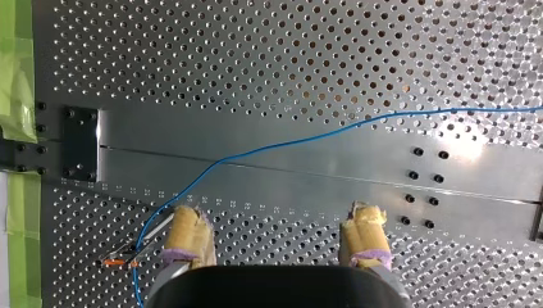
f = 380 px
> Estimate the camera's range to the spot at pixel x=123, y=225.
about 54.1 cm
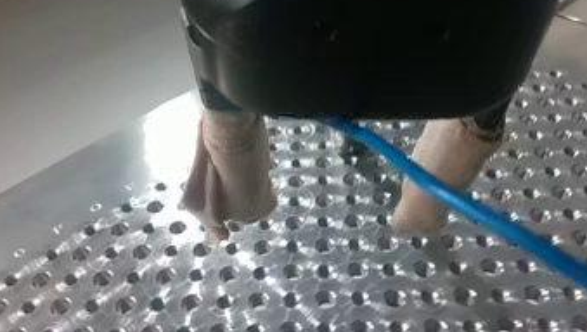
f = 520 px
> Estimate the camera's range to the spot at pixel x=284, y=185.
about 27.1 cm
